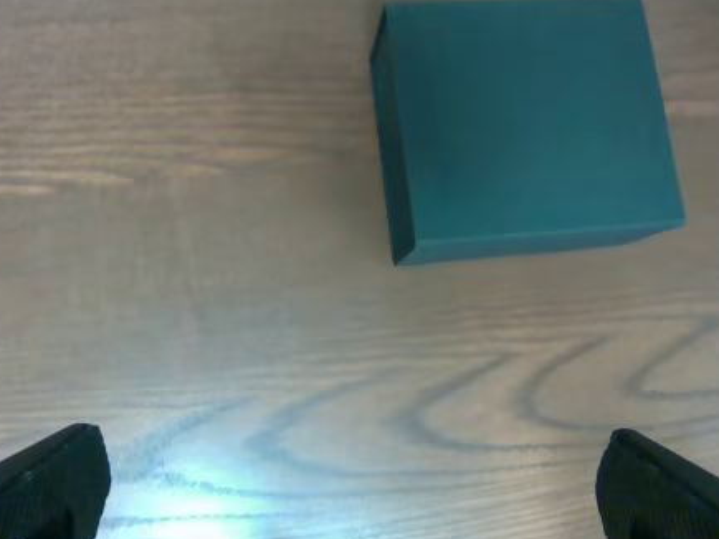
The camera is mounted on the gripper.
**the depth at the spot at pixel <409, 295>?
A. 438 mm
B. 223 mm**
A. 438 mm

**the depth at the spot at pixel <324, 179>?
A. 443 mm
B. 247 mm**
A. 443 mm

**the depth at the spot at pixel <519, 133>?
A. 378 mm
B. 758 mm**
A. 378 mm

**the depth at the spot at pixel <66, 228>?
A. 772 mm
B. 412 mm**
B. 412 mm

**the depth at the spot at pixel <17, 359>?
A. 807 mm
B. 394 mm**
B. 394 mm

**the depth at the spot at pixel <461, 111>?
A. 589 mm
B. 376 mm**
B. 376 mm

